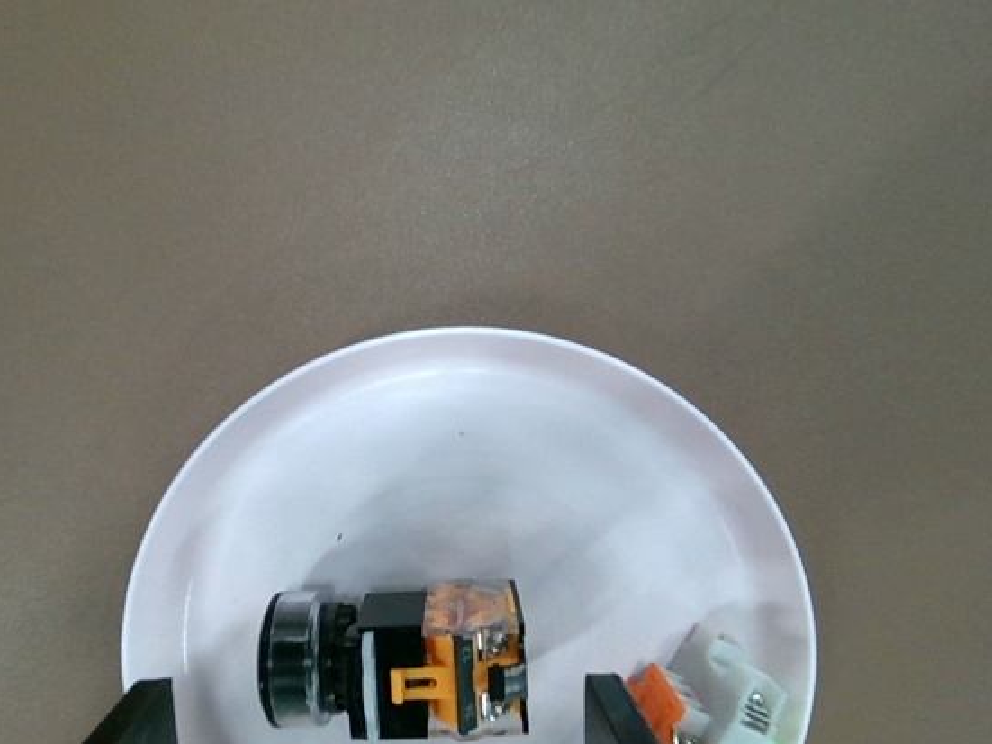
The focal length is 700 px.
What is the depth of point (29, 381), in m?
0.198
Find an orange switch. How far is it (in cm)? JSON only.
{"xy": [402, 658], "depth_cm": 16.8}
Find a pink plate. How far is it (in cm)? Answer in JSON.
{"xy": [476, 435], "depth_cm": 19.3}
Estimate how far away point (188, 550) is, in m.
0.194
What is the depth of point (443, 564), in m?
0.200
